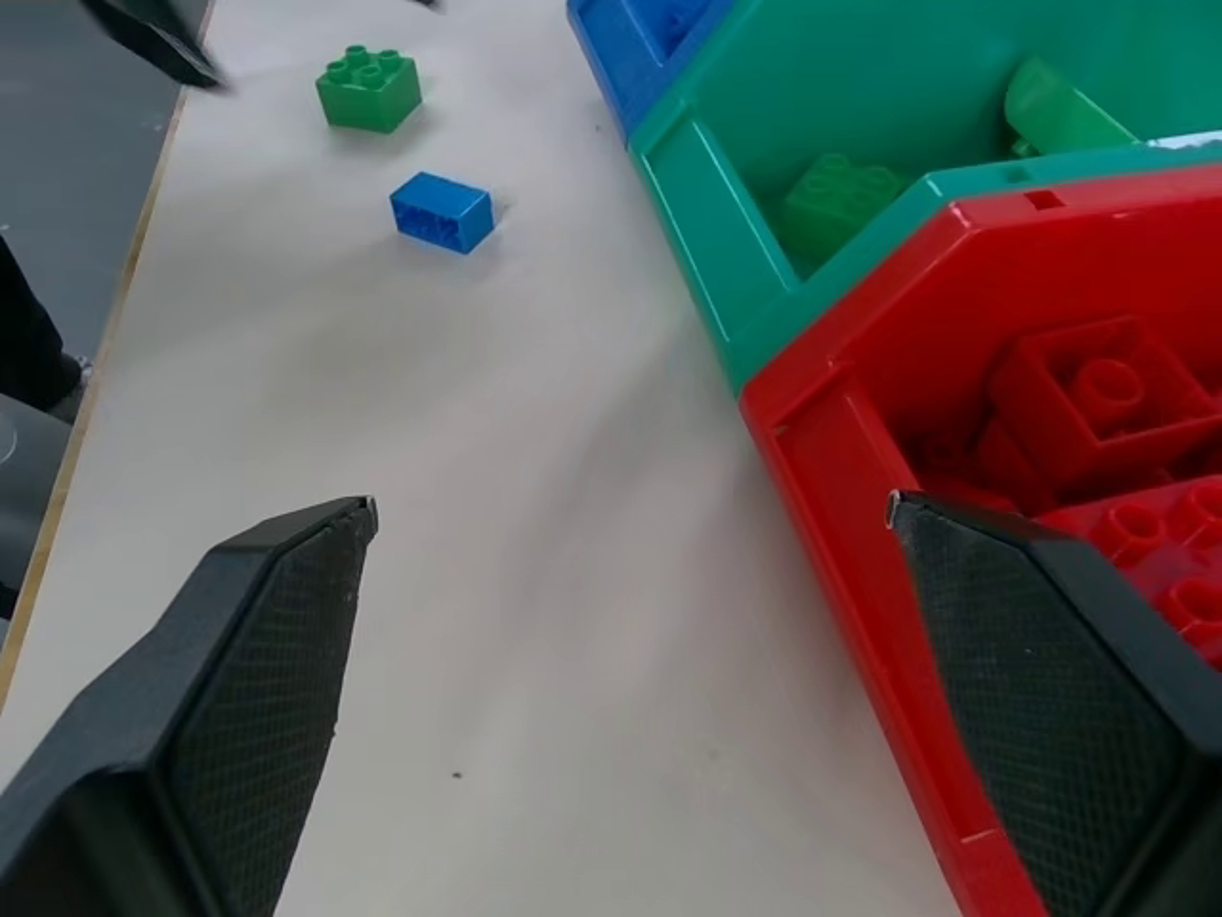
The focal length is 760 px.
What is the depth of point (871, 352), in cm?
16.1
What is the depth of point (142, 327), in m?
0.247
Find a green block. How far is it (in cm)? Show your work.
Pixel: (371, 90)
Edges: (317, 89), (421, 89)
Size in the image = 421 - 317 = 104 px
Real size ≈ 4.3 cm
Distance = focal length × real size / size in the image = 760 × 4.3 / 104 = 31.4 cm
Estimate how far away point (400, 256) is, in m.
0.271
